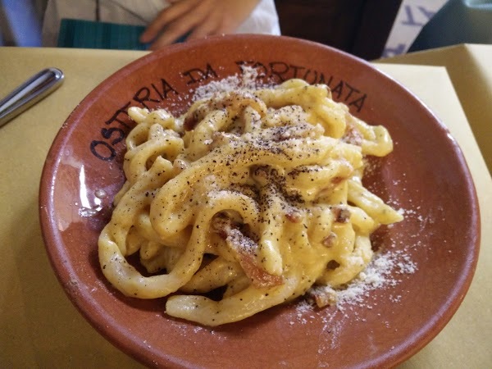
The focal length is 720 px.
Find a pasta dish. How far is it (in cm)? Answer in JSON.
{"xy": [243, 202], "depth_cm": 37.0}
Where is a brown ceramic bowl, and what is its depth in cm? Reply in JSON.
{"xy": [280, 327], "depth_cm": 35.9}
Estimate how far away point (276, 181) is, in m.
0.381
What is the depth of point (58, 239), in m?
0.356
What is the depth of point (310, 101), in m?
0.410
